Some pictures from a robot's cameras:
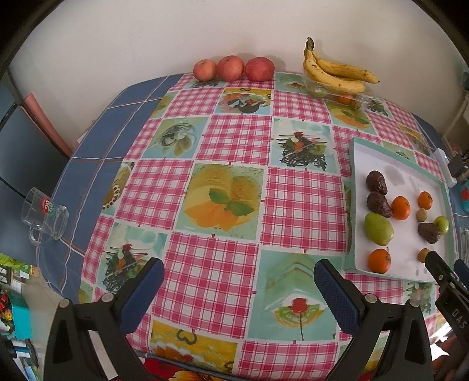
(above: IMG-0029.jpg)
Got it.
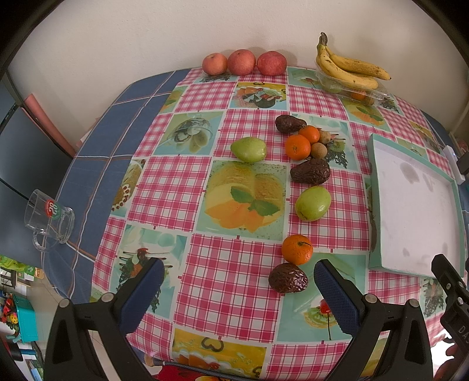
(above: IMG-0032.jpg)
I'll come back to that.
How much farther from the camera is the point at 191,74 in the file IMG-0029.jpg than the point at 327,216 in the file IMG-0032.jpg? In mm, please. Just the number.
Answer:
236
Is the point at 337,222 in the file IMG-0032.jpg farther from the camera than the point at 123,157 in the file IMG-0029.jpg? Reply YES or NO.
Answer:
NO
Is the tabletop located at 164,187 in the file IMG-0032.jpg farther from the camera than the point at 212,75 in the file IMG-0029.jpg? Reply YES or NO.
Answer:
NO
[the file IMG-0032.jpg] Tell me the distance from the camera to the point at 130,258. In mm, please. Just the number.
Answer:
227
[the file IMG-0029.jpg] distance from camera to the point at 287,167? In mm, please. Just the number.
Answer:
277
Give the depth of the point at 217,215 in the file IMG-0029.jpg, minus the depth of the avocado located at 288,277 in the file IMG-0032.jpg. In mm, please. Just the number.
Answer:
78
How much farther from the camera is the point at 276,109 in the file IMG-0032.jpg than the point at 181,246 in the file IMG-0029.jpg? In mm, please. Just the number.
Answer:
77
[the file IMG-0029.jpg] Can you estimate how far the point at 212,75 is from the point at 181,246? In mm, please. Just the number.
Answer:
460
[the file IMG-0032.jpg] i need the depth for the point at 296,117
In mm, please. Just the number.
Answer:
273
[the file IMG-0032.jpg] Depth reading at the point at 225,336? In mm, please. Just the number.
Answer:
172
